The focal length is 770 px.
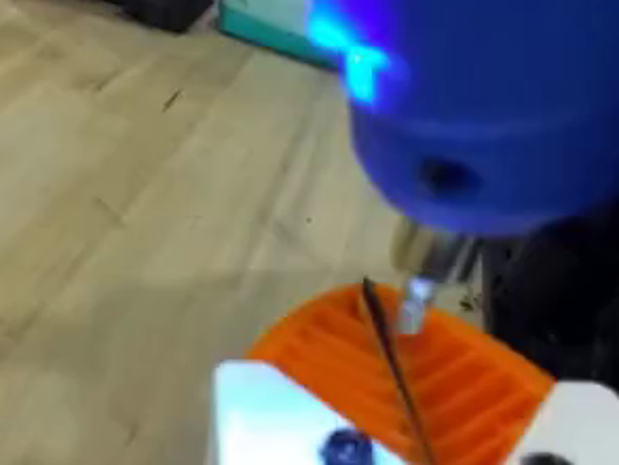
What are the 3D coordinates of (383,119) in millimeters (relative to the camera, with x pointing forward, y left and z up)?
(94, -8, 13)

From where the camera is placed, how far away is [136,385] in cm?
36.3

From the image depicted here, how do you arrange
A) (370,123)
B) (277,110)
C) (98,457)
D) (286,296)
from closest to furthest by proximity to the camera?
1. (370,123)
2. (98,457)
3. (286,296)
4. (277,110)

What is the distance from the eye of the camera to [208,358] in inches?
15.52

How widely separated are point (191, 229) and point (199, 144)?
0.392ft

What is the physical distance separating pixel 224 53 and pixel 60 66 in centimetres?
17.9

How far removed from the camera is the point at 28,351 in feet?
1.178

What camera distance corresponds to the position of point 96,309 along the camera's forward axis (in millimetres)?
399

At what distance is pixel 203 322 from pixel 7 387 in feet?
0.383

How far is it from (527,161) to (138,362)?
0.314 m

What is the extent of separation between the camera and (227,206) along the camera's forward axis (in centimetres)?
52.6

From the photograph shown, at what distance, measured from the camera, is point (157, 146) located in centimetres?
56.7

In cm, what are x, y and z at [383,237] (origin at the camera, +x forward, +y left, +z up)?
(55.1, -5.0, -0.4)

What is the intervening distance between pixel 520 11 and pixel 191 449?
0.296 m

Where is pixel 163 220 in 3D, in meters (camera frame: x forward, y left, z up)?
(0.489, 0.094, 0.008)

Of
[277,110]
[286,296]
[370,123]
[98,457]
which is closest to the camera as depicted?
[370,123]

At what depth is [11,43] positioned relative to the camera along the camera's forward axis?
2.130ft

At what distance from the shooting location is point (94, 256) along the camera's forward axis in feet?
1.432

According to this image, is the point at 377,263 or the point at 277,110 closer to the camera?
the point at 377,263

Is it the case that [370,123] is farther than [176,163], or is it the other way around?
[176,163]

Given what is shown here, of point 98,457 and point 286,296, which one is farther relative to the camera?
point 286,296

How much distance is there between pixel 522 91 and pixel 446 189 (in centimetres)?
1.6

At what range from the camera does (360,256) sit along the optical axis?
52.1cm
